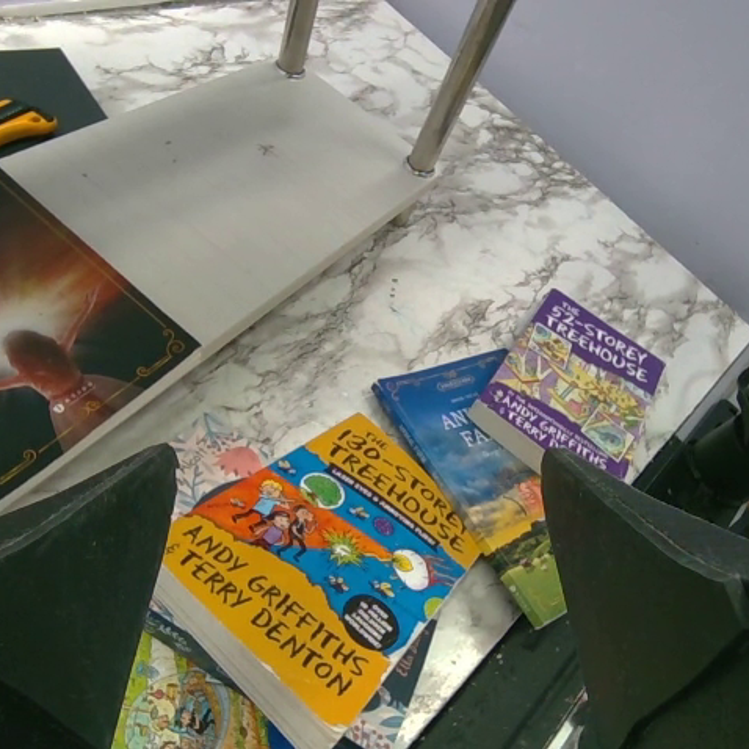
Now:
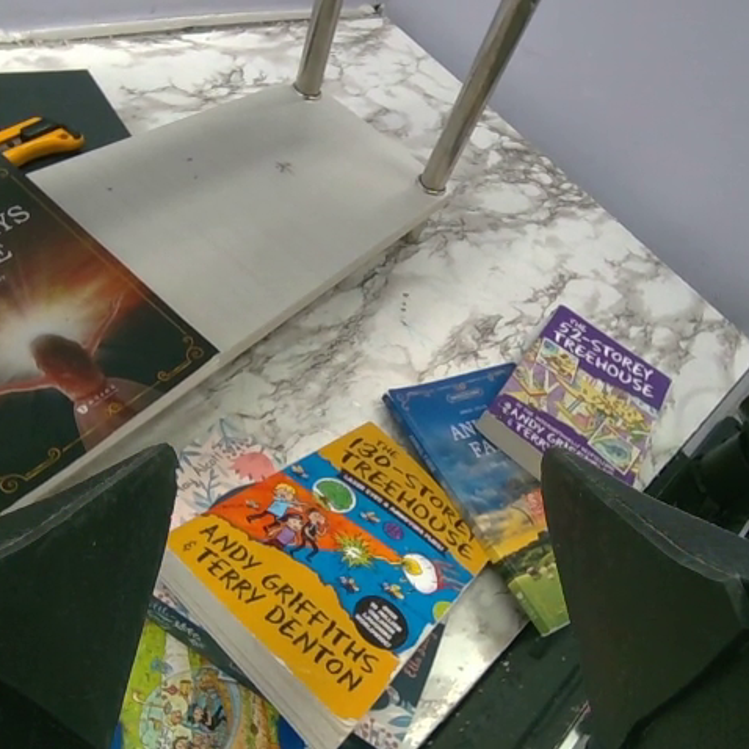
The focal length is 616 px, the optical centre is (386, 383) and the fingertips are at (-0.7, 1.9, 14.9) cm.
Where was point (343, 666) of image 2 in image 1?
[332, 670]
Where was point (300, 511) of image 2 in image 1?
[286, 508]
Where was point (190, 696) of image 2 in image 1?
[177, 700]
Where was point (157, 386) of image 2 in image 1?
[137, 382]
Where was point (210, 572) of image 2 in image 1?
[194, 576]
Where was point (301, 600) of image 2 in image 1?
[289, 602]
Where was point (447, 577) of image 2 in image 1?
[438, 572]
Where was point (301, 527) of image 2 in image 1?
[288, 525]
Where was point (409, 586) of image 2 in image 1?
[400, 583]
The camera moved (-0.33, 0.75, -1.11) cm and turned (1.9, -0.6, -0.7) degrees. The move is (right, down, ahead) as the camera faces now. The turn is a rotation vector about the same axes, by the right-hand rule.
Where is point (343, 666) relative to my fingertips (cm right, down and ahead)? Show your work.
Match in image 1: (332, 670)
Lens distortion: small
With the camera's turn undone = (332, 670) rotated by (-1.9, 0.6, 0.7) degrees = (334, 694)
Parallax in y = 694 - 666 = 28 px
Pixels from centre = 694 - 383 = 311 px
Depth = (focal length * move down - pixels from centre * move ahead) / parallax = (616 * 0.75 - 311 * (-1.11)) / 28 = (462 - (-345.21)) / 28 = 807.21 / 28 = 28.8 cm
Right of the camera = (x - centre x) * depth / focal length = (343 - 386) * 28.8 / 616 = -2.0 cm
Down from the camera = (y - centre y) * depth / focal length = (666 - 383) * 28.8 / 616 = 13.2 cm
From the fingertips = (right, down, depth) - fingertips = (-2.0, 13.2, 28.8) - (-0.7, 1.9, 14.9) = (-1.3, 11.3, 13.9) cm
Would the fingertips close on that exact spot? no
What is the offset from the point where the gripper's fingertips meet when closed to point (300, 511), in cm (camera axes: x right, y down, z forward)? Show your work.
Match in image 1: (286, 508)
Lens distortion: small
With the camera's turn undone = (286, 508) rotated by (-1.9, 0.6, 0.7) degrees = (290, 528)
Parallax in y = 528 - 511 = 17 px
Pixels from centre = 528 - 383 = 145 px
Depth = (focal length * move down - pixels from centre * move ahead) / parallax = (616 * 0.75 - 145 * (-1.11)) / 17 = (462 - (-160.95)) / 17 = 622.95 / 17 = 36.6 cm
Right of the camera = (x - centre x) * depth / focal length = (300 - 386) * 36.6 / 616 = -5.1 cm
Down from the camera = (y - centre y) * depth / focal length = (511 - 383) * 36.6 / 616 = 7.6 cm
From the fingertips = (right, down, depth) - fingertips = (-5.1, 7.6, 36.6) - (-0.7, 1.9, 14.9) = (-4.4, 5.7, 21.7) cm
Would the fingertips close on that exact spot? no
